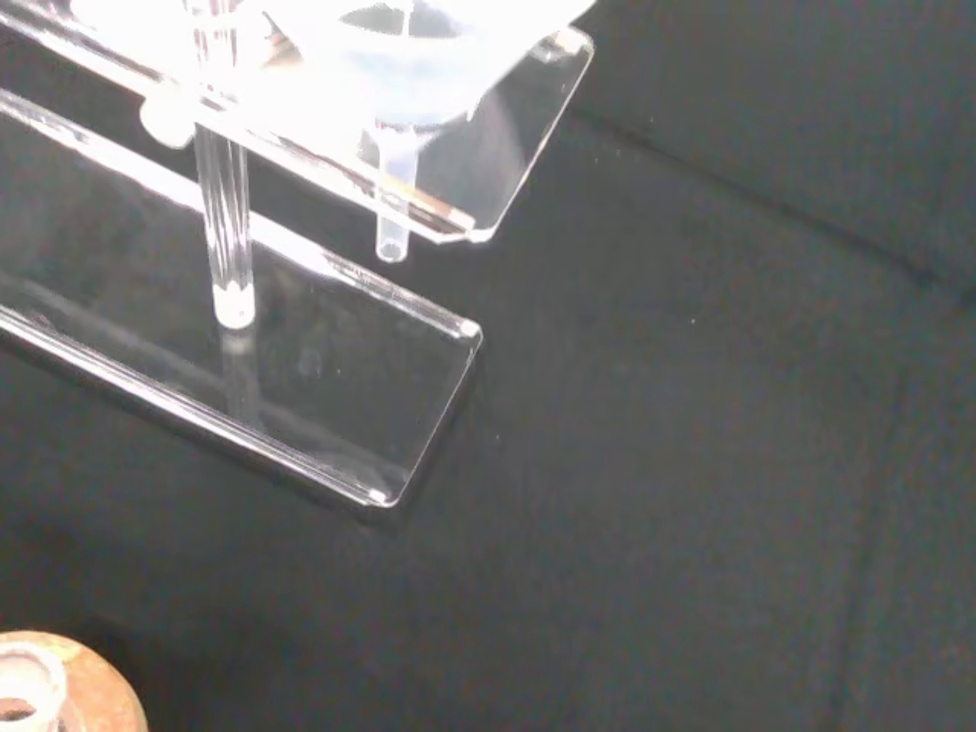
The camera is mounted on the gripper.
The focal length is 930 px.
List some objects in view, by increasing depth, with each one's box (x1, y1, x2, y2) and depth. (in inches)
brown bottle: [0, 631, 148, 732], 10.3 in
glass test tube: [183, 0, 256, 329], 12.3 in
clear acrylic rack: [0, 0, 593, 508], 16.0 in

